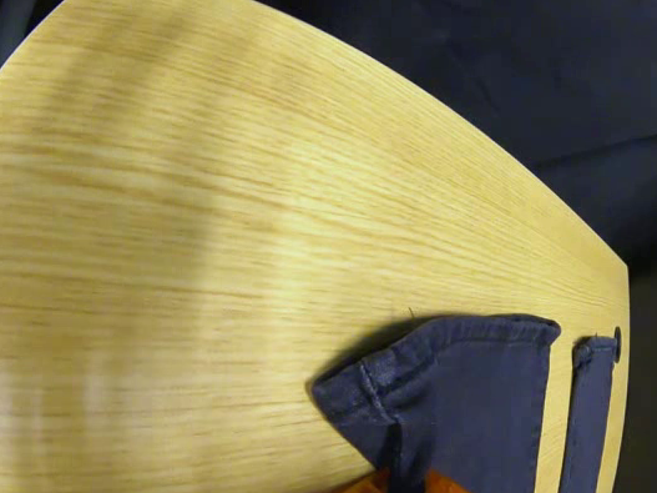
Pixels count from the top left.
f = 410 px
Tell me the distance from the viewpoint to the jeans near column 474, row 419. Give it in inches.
6 inches
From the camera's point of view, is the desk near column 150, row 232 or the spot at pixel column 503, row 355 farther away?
The spot at pixel column 503, row 355
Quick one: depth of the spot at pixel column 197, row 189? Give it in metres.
0.11 metres
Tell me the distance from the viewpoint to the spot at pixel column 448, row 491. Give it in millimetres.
105 millimetres
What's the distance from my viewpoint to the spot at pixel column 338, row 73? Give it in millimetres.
150 millimetres
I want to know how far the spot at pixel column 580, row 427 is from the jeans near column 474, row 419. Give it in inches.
8 inches
